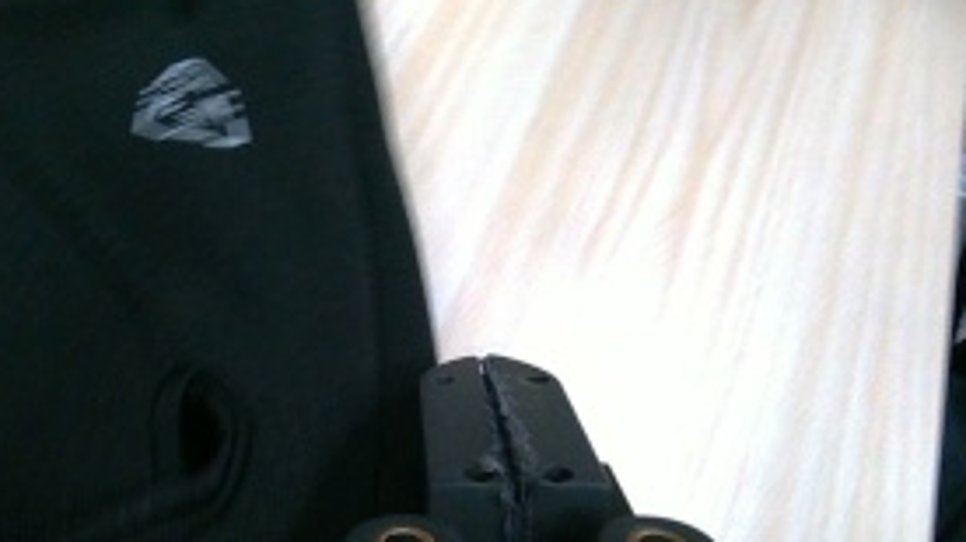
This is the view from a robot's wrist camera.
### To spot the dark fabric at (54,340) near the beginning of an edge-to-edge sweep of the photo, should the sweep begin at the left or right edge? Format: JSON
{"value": "left"}

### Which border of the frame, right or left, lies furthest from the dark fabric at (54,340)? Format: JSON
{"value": "right"}

